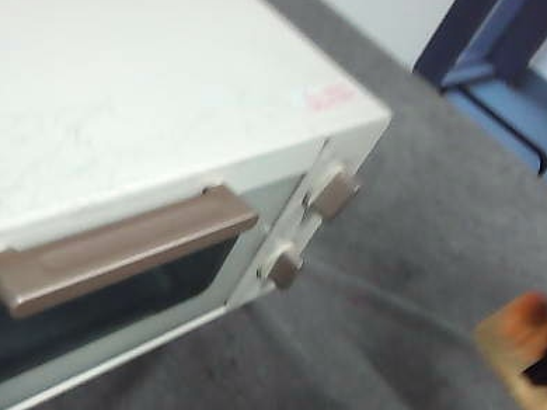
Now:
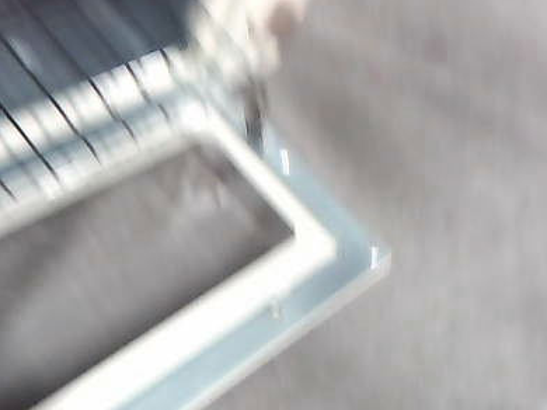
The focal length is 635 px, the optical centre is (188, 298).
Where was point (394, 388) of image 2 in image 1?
out of view
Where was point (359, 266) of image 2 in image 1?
out of view
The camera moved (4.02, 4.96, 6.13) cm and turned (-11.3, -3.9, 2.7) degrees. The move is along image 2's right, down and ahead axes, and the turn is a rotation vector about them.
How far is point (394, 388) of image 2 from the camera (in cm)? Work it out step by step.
Match in image 1: out of view, so can't triangulate
Depth by eye ~ 37.8 cm
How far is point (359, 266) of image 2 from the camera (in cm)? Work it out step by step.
Match in image 1: out of view, so can't triangulate
Depth by eye ~ 35.7 cm
